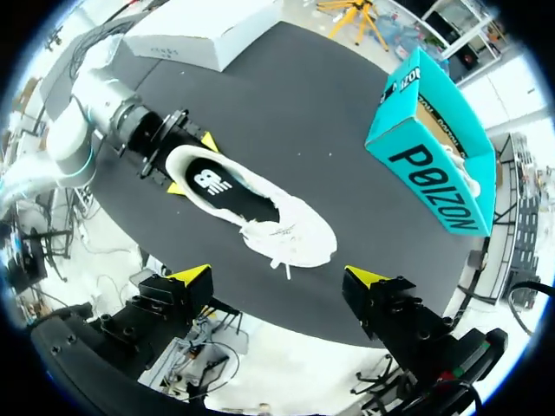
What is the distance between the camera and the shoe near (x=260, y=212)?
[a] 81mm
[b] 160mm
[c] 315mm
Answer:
c
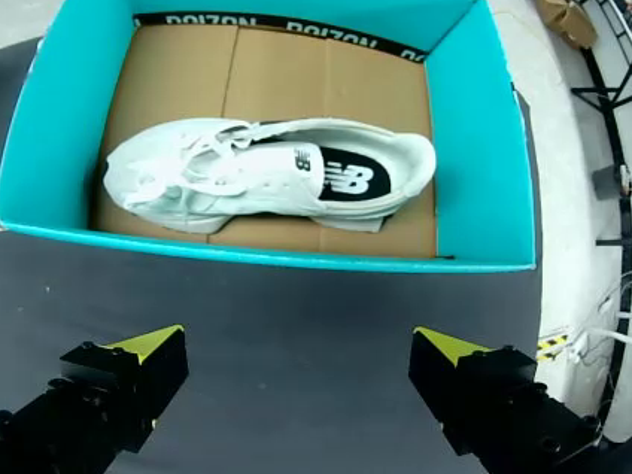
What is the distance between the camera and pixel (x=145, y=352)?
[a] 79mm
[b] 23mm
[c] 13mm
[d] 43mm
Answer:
a
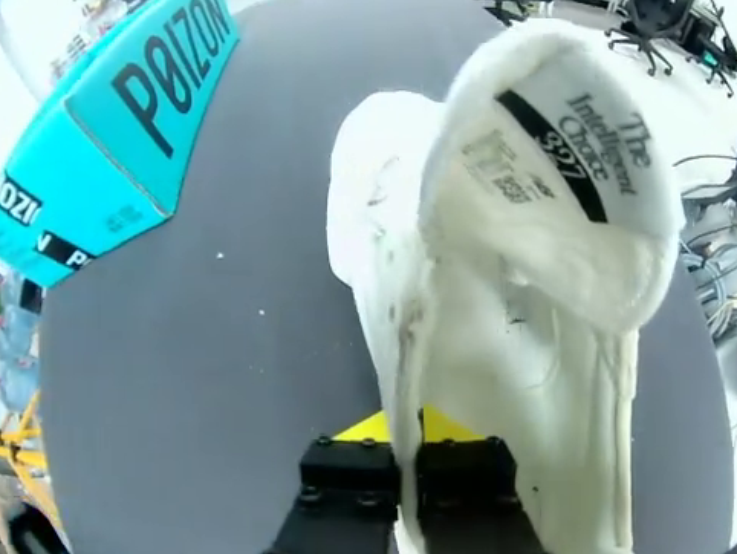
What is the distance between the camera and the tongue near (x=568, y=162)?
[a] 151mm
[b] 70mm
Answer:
b
